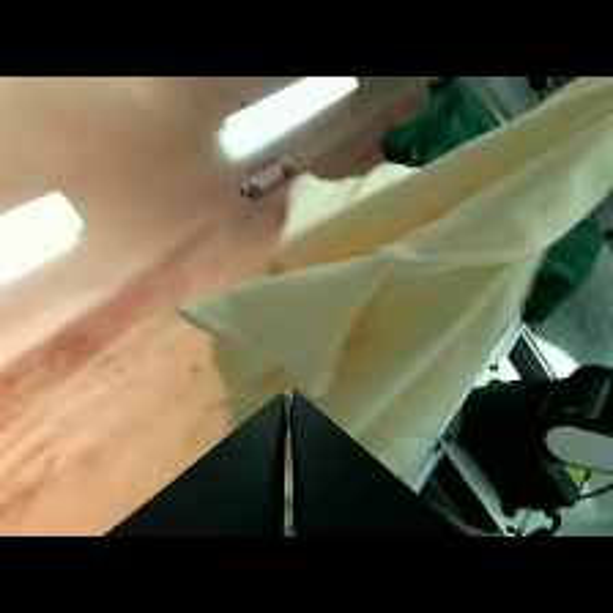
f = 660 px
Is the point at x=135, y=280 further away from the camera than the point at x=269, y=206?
No.
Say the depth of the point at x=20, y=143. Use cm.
50.9 cm.
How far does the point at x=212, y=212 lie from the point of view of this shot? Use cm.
59.9 cm.
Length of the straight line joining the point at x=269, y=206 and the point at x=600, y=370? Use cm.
34.1 cm.
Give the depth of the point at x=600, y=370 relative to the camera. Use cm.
58.8 cm.
